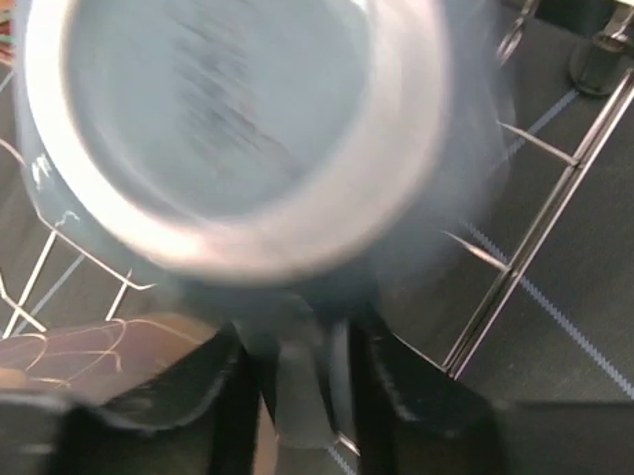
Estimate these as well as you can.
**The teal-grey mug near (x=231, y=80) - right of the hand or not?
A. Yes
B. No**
B. No

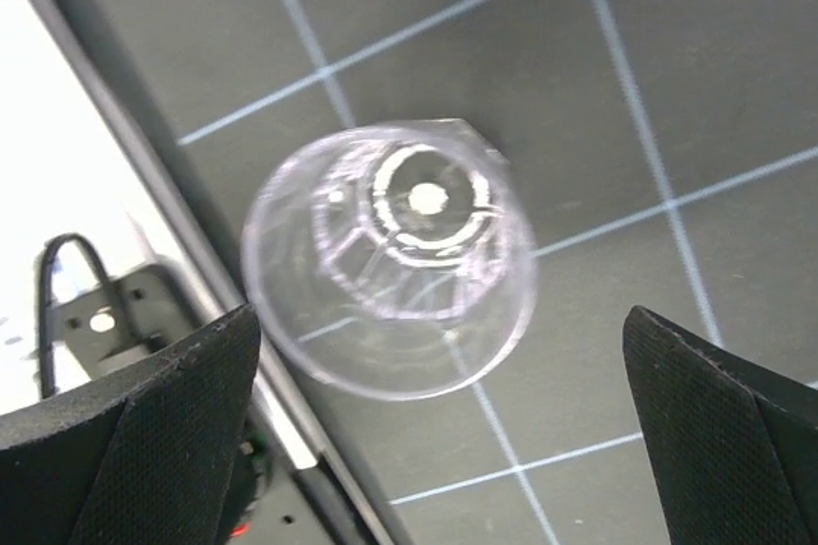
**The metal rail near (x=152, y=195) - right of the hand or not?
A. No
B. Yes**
A. No

